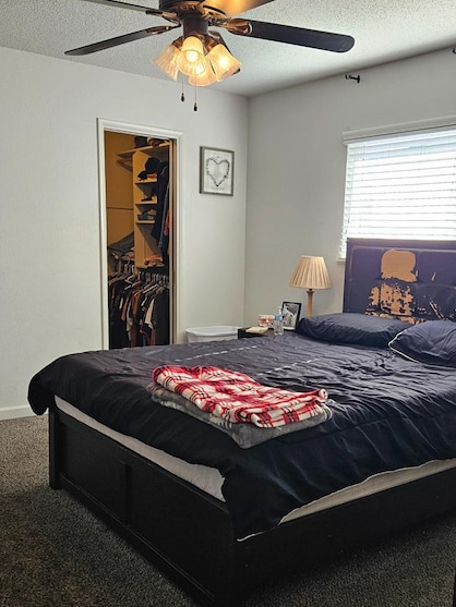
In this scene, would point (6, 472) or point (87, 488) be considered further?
point (6, 472)

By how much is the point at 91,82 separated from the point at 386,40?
219 cm

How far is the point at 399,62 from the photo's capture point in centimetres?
424

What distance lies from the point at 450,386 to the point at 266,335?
222 cm

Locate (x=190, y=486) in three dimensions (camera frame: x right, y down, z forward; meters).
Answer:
(-0.14, 0.66, 2.15)

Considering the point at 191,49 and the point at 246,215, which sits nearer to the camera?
the point at 191,49

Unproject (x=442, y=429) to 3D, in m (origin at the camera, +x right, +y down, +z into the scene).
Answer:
(0.92, 0.54, 2.51)

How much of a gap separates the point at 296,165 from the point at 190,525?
3.62 m

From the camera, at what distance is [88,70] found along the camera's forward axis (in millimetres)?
4717

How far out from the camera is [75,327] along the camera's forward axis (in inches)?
191

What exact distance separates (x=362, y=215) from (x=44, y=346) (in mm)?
2612

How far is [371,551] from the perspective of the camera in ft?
8.33

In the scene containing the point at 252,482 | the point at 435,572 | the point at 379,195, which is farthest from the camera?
the point at 379,195

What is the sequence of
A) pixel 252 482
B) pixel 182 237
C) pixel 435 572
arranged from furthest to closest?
pixel 182 237, pixel 435 572, pixel 252 482

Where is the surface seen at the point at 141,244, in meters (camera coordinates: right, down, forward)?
(-0.86, -0.58, 6.18)

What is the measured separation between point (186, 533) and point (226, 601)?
1.04ft

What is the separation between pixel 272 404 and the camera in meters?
2.10

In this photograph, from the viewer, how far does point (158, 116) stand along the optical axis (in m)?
5.07

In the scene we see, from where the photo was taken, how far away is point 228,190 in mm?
5530

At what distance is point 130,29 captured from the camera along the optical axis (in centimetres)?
390

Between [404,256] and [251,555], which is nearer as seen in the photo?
[251,555]

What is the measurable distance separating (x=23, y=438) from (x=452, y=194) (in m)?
3.29

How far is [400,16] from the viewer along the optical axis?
344 cm
